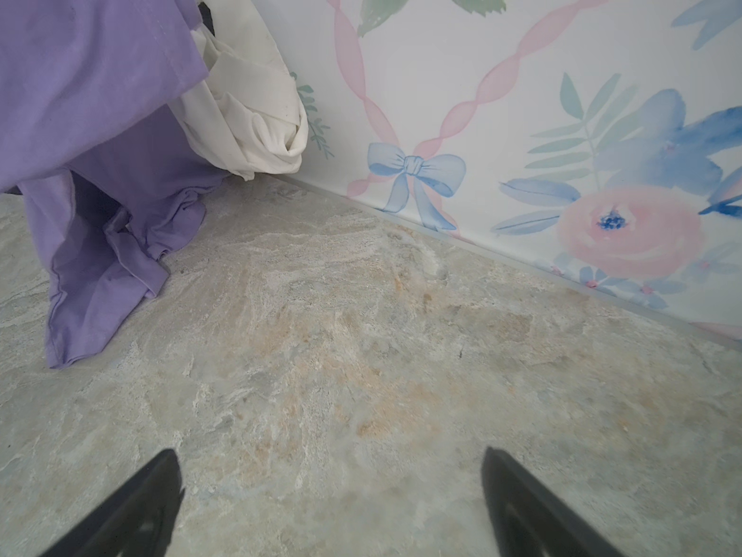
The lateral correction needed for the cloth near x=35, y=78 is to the left.
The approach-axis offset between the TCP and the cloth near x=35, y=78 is 19.0 cm.
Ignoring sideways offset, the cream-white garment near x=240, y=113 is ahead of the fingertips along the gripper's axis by 33.0 cm.
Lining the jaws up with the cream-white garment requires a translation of 9.6 cm to the left and 8.7 cm up.
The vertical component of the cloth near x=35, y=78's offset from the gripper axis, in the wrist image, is 10.8 cm up.
